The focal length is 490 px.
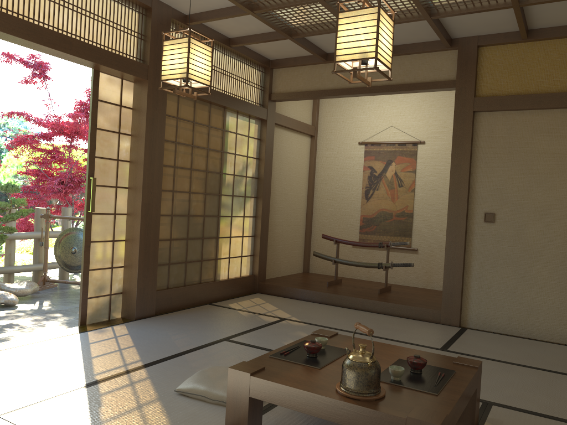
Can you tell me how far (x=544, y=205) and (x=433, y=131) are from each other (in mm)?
2209

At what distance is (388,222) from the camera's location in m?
6.91

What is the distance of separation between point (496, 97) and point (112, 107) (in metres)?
3.72

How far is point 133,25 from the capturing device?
4.47 m

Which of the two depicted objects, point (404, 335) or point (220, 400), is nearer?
point (220, 400)

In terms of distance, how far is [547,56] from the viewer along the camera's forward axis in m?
4.75

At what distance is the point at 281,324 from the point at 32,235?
382 centimetres

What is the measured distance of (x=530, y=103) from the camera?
4.75 m

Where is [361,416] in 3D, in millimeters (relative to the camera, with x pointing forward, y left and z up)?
(2018, -320, -841)

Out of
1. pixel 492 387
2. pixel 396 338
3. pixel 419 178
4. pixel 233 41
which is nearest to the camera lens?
pixel 492 387

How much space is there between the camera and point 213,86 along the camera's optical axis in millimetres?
5476

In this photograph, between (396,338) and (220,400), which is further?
(396,338)

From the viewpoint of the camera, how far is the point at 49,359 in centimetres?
334

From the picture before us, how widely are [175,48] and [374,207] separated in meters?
4.62

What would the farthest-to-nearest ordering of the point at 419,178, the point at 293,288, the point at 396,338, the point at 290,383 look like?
the point at 419,178 > the point at 293,288 > the point at 396,338 > the point at 290,383

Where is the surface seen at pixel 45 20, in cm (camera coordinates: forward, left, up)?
(373, 181, 146)

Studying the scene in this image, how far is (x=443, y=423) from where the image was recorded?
75.2 inches

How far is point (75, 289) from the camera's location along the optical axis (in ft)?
21.0

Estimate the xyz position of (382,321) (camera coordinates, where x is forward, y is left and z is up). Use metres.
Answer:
(5.08, -1.03, -1.13)

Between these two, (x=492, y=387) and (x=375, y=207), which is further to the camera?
(x=375, y=207)

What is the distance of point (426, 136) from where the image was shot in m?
6.68

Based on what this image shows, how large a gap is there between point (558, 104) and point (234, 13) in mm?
3177

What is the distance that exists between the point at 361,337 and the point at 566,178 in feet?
8.09
